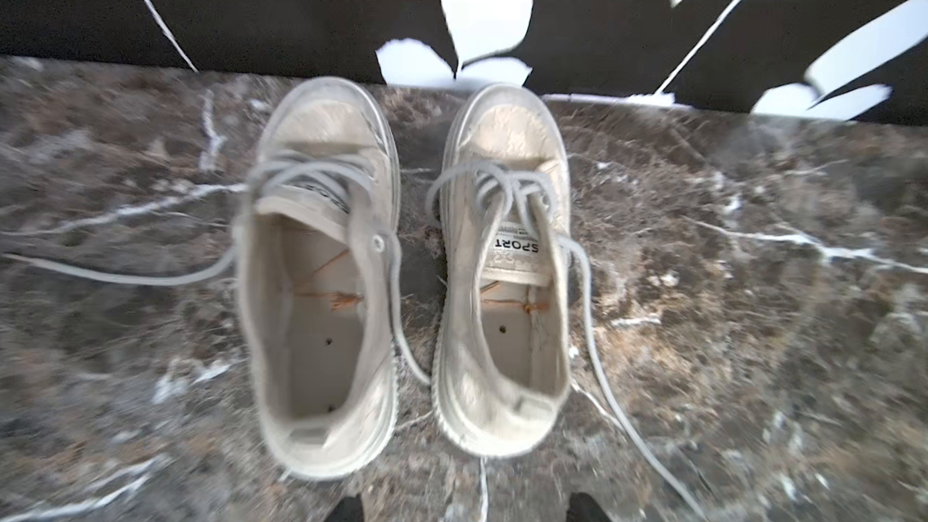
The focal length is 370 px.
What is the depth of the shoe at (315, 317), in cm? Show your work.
Actual size ~ 24.0 cm
Edges: (314, 479), (318, 78)
Size in pixels = sqrt((318 - 314)**2 + (479 - 78)**2) = 401 px
Distance from the camera = focal length * actual size / size in pixels = 370 * 24.0 / 401 = 22.1 cm
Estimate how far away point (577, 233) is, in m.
0.309
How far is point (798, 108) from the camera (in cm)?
39.8
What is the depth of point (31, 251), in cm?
24.4
